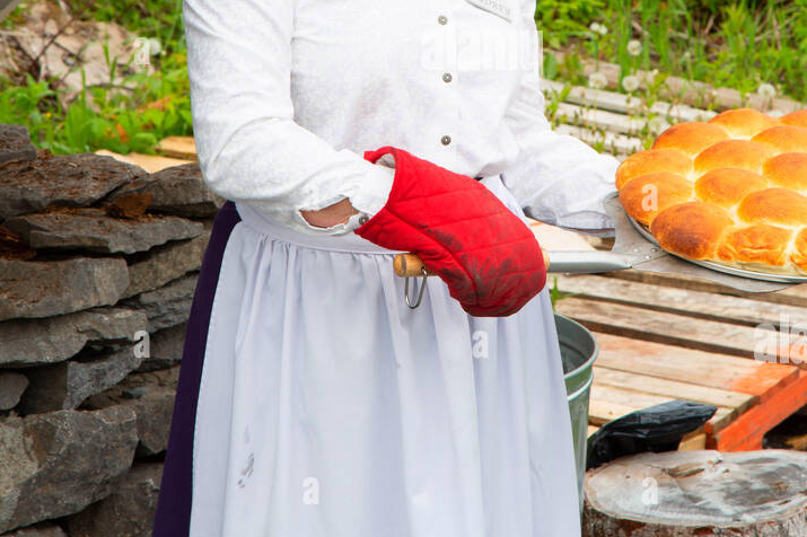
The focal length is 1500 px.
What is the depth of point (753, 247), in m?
2.658
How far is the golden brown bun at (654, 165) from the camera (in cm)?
293.2
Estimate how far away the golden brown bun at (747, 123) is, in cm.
322.3
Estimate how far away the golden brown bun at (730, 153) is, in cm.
302.0
